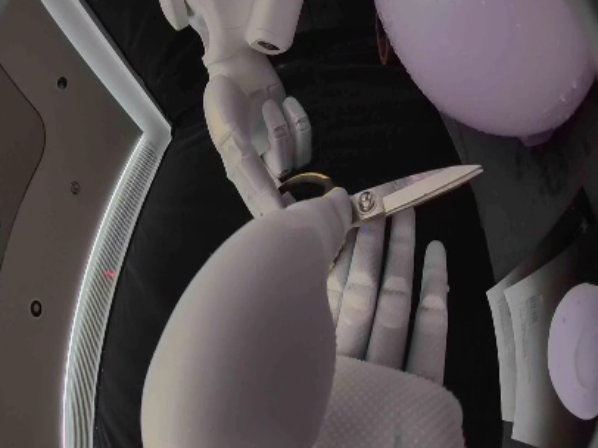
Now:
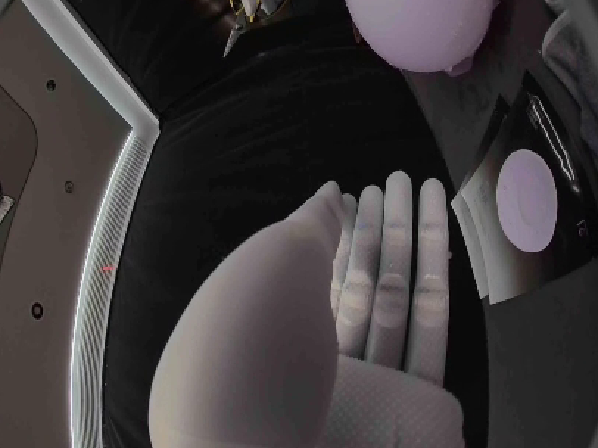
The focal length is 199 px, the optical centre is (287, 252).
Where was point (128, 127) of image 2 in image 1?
[139, 131]
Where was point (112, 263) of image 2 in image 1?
[115, 268]
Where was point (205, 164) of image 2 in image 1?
[213, 180]
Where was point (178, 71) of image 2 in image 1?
[193, 78]
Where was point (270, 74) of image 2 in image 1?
[286, 89]
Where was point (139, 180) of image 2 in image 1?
[147, 186]
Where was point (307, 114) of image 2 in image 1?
[322, 137]
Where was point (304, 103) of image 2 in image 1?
[320, 125]
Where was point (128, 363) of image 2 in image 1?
[123, 373]
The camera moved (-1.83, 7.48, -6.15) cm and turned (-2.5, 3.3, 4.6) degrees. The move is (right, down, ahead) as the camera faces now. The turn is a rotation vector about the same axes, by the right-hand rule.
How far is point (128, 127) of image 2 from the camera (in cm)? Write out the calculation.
In image 1: (139, 131)
Lens distortion: too large to triangulate
Estimated depth: about 109.0 cm
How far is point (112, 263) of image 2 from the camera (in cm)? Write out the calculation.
In image 1: (115, 268)
Lens distortion: too large to triangulate
Estimated depth: about 101.1 cm
